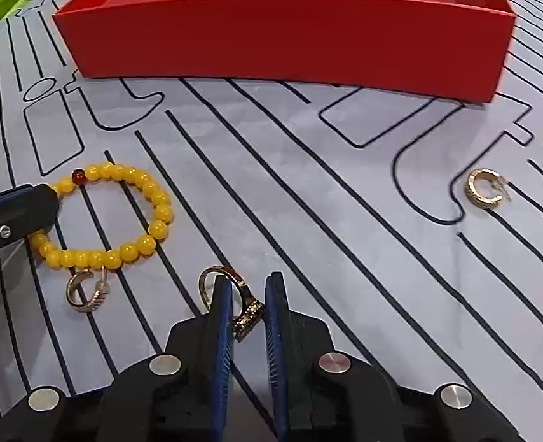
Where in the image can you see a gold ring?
(249, 305)

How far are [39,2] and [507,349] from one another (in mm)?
488

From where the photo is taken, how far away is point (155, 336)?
0.426ft

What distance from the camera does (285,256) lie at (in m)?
0.142

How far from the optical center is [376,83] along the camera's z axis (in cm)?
17.6

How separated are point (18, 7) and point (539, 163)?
504 mm

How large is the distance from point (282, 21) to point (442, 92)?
82mm

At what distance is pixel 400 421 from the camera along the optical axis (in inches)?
2.53

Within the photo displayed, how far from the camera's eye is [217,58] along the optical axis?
0.611ft

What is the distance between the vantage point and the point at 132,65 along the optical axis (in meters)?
0.202

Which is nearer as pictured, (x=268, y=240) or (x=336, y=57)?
(x=268, y=240)

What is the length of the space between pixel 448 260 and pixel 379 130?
0.219 feet

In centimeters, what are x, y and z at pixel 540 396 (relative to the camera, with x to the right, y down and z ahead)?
(8.9, 6.0, 9.9)

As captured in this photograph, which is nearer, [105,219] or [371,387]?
[371,387]

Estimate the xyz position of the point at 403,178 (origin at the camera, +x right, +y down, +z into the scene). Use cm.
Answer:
(5.4, -1.7, 15.3)

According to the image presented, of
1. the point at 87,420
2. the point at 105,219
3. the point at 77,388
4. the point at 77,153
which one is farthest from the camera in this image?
the point at 77,153

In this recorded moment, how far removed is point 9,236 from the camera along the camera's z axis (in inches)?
5.04

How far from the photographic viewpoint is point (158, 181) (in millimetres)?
167
